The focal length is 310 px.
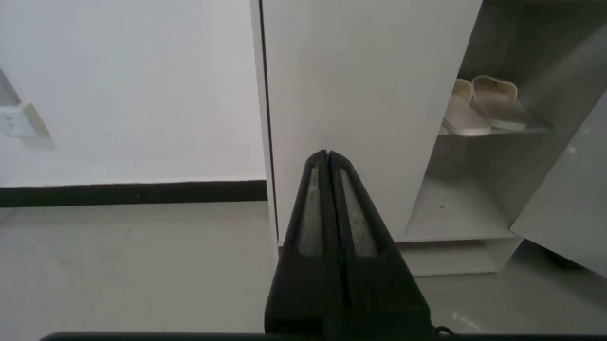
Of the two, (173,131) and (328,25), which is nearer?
(328,25)

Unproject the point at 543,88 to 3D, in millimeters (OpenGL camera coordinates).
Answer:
(409, 145, -523)

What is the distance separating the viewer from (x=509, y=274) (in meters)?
0.68

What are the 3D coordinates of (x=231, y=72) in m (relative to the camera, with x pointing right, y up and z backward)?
(-0.137, 0.201, -0.613)

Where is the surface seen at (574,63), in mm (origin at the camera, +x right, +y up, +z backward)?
(410, 166, -466)

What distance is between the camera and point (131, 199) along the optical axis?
2.607 feet

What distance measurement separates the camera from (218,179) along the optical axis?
77.8 centimetres

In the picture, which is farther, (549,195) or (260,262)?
(260,262)

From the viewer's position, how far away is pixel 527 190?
564 millimetres

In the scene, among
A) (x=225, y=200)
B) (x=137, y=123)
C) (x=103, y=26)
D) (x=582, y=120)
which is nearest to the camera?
(x=582, y=120)

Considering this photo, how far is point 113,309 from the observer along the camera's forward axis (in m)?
0.62

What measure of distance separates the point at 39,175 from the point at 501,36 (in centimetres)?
106.5

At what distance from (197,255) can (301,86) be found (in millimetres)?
507

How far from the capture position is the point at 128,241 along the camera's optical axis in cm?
73.9

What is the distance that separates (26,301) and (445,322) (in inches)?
33.29

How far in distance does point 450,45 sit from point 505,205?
1.388ft

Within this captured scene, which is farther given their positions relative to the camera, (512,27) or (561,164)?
(512,27)

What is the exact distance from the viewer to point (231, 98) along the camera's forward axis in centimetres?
64.8

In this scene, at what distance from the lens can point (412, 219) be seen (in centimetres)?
62.0

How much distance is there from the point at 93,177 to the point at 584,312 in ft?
3.66

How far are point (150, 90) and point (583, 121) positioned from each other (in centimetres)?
73.6

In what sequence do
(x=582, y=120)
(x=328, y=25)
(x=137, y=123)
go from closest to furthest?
1. (x=328, y=25)
2. (x=582, y=120)
3. (x=137, y=123)

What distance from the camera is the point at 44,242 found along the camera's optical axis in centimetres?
73.9
